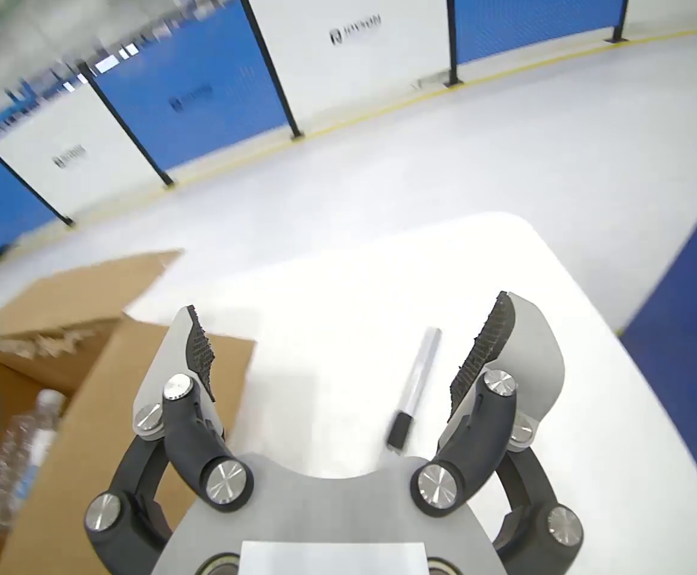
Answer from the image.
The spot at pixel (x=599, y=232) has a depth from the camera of 111.0 cm.
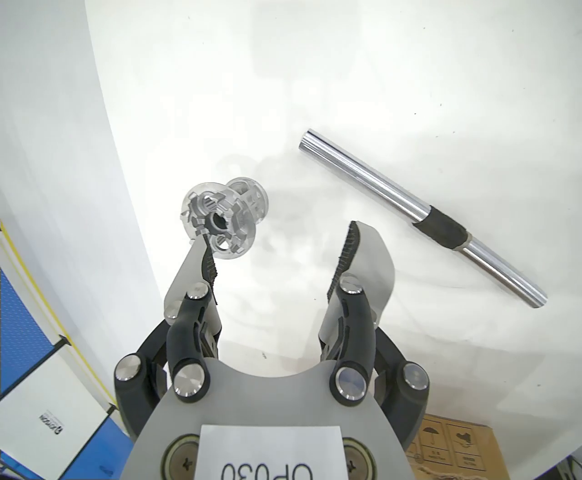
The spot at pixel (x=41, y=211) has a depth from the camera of 134.6 cm.
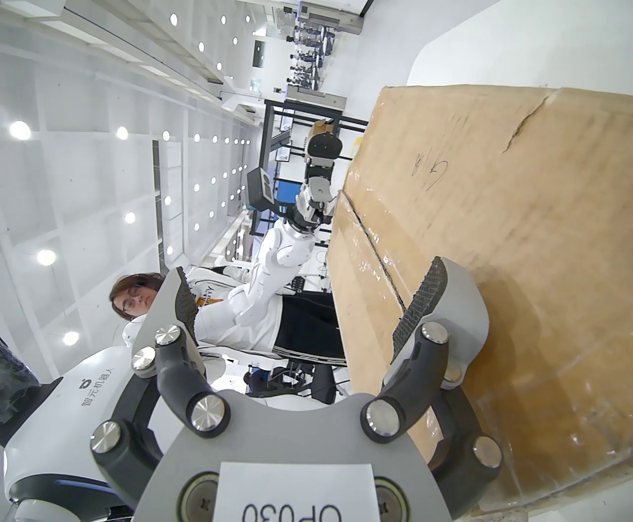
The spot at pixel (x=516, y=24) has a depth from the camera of 24.3 cm.
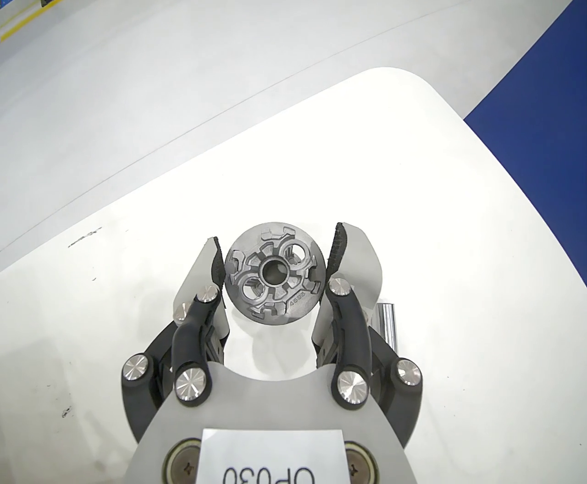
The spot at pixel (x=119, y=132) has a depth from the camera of 98.3 cm.
